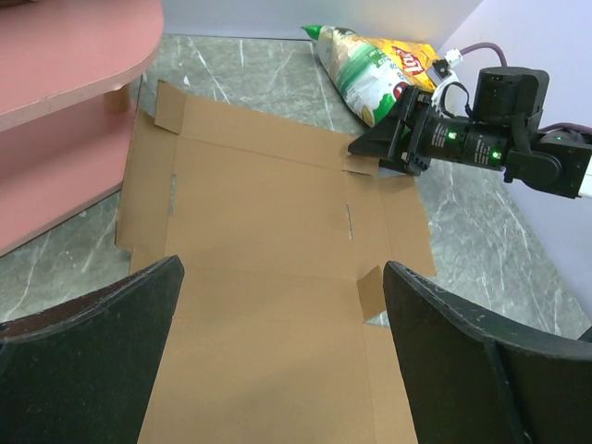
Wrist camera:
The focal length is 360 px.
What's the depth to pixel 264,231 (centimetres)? 48.1
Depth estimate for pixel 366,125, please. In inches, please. 26.1
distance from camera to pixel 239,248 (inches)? 17.9
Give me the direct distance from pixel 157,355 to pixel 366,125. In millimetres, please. 610
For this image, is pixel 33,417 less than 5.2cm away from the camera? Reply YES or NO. NO
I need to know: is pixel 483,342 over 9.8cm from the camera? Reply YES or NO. NO
